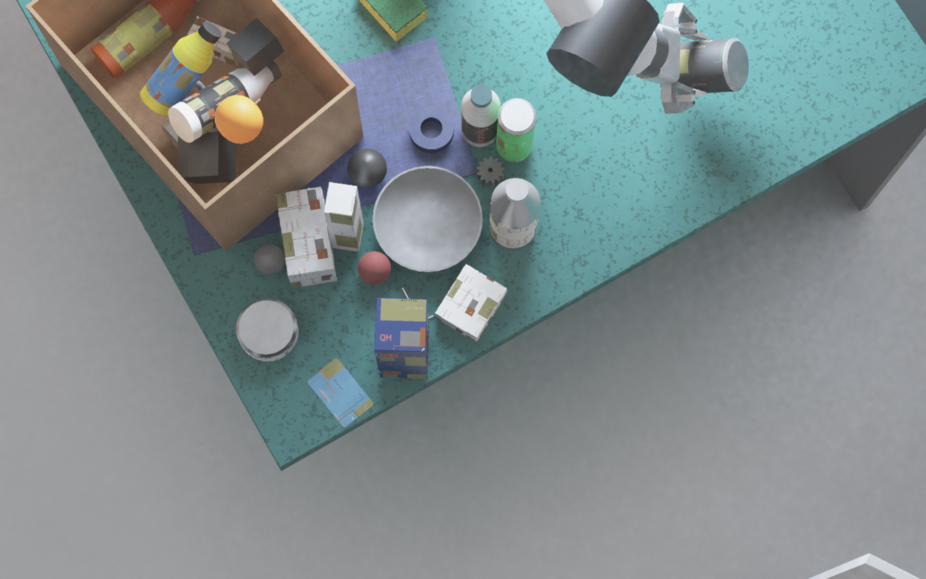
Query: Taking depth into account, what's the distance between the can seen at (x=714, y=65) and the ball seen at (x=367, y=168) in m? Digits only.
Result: 0.51
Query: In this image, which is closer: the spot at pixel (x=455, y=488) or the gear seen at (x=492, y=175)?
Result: gear seen at (x=492, y=175)
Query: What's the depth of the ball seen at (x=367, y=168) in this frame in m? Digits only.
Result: 2.58
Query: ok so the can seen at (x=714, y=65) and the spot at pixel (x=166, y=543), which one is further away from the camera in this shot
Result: spot at pixel (x=166, y=543)
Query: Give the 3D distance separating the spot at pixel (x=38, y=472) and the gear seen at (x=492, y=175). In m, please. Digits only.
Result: 1.09
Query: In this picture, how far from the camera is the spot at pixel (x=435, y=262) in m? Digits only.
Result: 2.59
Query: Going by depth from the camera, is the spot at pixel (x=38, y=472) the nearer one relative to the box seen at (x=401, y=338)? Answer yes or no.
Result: no
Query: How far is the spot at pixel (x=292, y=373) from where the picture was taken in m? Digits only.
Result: 2.57
